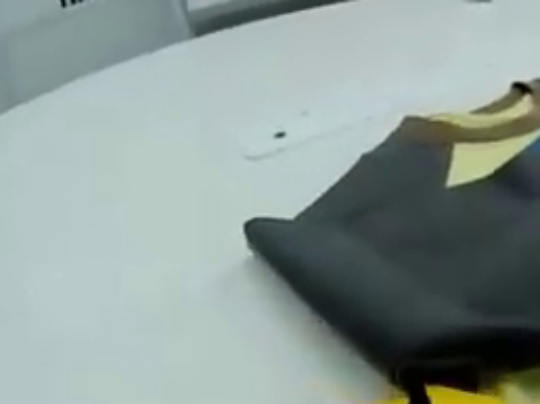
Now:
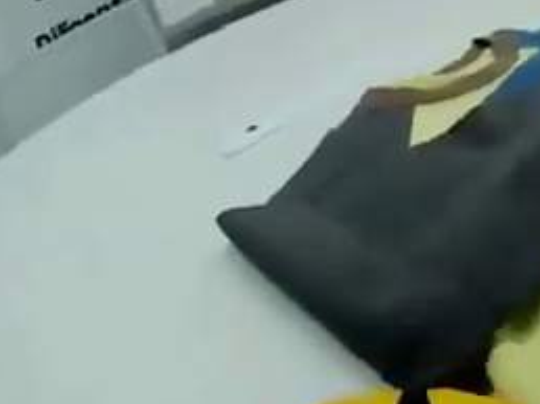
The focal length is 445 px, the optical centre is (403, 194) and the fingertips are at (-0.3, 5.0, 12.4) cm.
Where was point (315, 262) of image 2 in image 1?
[350, 295]
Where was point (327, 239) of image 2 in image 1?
[361, 267]
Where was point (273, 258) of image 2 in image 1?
[304, 282]
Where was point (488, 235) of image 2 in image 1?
[526, 292]
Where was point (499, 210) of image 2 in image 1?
[538, 266]
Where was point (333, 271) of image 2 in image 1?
[370, 307]
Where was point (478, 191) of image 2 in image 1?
[517, 243]
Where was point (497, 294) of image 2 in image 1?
[530, 350]
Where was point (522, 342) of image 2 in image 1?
out of view
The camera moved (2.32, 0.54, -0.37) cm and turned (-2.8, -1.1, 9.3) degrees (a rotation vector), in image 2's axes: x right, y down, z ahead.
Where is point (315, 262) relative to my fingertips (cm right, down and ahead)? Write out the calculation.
Match in image 1: (350, 295)
Lens distortion: small
With the camera's turn undone = (350, 295) rotated by (2.8, 1.1, -9.3) degrees = (374, 279)
Disparity in x = 374 - 315 = 59 px
Pixels from centre = 374 - 403 = -29 px
Depth = (focal length * move right - pixels from centre * move ahead) / disparity = (445 * 2.32 - (-29) * (-0.37)) / 59 = (1032.4 - 10.73) / 59 = 1021.67 / 59 = 17.3 cm
Right of the camera = (x - centre x) * depth / focal length = (315 - 403) * 17.3 / 445 = -3.4 cm
Down from the camera = (y - centre y) * depth / focal length = (262 - 194) * 17.3 / 445 = 2.6 cm
From the fingertips = (right, down, depth) - fingertips = (-3.4, 2.6, 17.3) - (-0.3, 5.0, 12.4) = (-3.1, -2.4, 4.9) cm
If I closed now, would that point be between the fingertips? no
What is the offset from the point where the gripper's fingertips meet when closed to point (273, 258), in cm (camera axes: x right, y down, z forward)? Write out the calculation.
Match in image 1: (304, 282)
Lens distortion: small
With the camera's turn undone = (304, 282) rotated by (2.8, 1.1, -9.3) degrees = (327, 273)
Disparity in x = 327 - 273 = 54 px
Pixels from centre = 327 - 403 = -76 px
Depth = (focal length * move right - pixels from centre * move ahead) / disparity = (445 * 2.32 - (-76) * (-0.37)) / 54 = (1032.4 - 28.12) / 54 = 1004.28 / 54 = 18.6 cm
Right of the camera ≈ -5.6 cm
Down from the camera ≈ 2.8 cm
From the fingertips = (right, down, depth) - fingertips = (-5.6, 2.8, 18.6) - (-0.3, 5.0, 12.4) = (-5.3, -2.2, 6.2) cm
If I closed now, would that point be between the fingertips? no
